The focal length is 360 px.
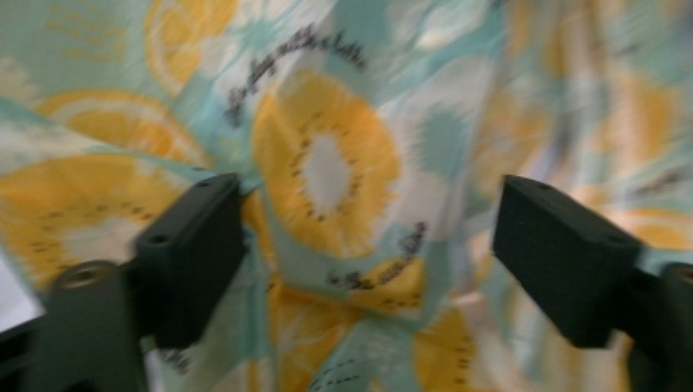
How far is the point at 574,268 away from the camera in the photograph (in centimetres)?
7.7

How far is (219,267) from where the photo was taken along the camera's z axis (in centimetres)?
9.4

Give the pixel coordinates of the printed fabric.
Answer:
[327,164]

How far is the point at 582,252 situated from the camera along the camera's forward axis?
0.07 m

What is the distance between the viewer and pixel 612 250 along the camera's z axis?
0.230ft

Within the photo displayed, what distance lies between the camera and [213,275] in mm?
91
